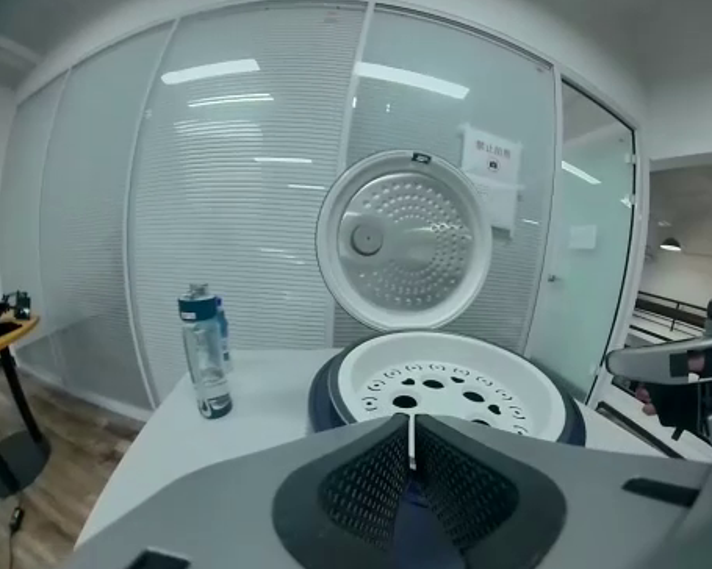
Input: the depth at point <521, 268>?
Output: 103.8 centimetres
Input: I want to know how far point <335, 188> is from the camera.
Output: 30.1 centimetres
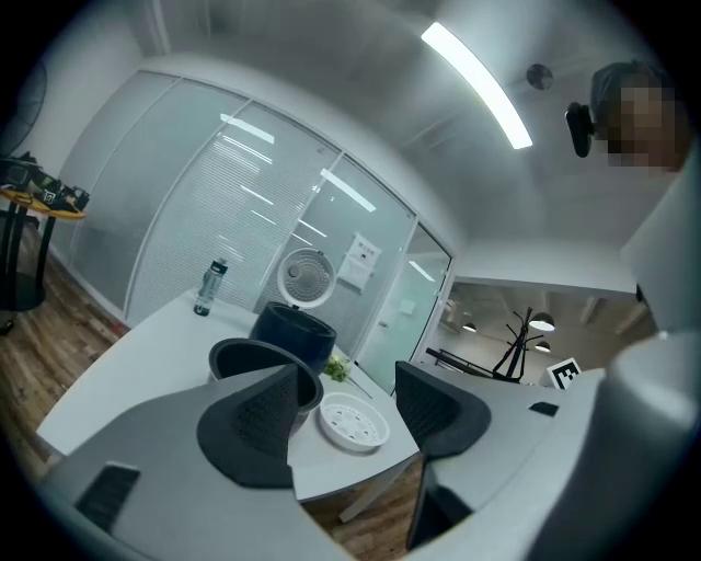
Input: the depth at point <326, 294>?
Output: 76.1 centimetres
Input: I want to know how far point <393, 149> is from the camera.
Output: 159.6 centimetres
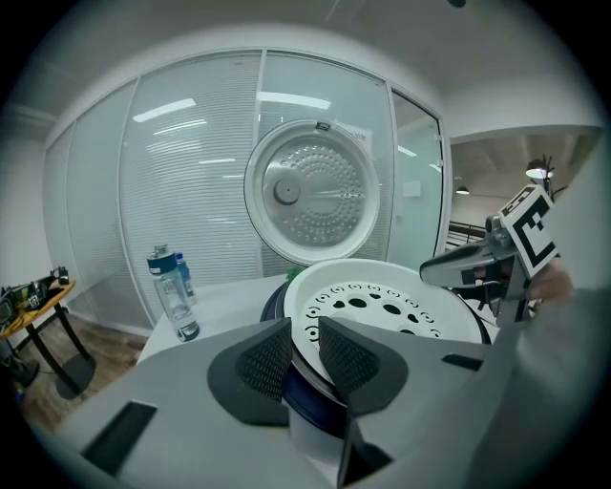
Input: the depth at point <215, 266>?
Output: 87.3 centimetres
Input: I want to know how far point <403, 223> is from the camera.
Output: 182.1 centimetres
